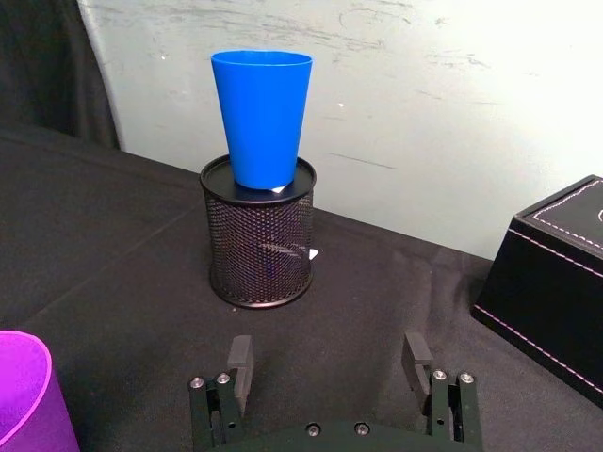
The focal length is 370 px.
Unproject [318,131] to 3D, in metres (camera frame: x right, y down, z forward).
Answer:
(0.033, -0.172, 0.669)

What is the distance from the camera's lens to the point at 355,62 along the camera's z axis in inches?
22.77

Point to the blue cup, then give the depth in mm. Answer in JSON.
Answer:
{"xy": [261, 115], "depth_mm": 219}

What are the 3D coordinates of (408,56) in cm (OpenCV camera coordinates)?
(15.7, -24.9, 53.7)

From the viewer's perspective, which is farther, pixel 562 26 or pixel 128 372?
pixel 562 26

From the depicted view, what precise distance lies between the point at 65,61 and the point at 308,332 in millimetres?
838

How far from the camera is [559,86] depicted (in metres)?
0.470

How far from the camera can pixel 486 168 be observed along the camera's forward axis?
22.05 inches

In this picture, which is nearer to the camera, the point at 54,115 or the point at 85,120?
the point at 54,115

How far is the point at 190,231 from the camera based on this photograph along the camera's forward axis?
0.373 meters

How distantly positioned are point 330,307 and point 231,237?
0.324ft

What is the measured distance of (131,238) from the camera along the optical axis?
35.8cm

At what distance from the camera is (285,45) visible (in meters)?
0.622

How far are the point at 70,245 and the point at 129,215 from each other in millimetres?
66

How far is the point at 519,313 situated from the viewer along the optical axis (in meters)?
0.258

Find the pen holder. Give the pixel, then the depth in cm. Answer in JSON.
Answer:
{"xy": [261, 240], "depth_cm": 25.3}

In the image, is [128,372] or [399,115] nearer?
[128,372]

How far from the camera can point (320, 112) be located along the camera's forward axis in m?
0.649

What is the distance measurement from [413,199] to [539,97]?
0.234 metres
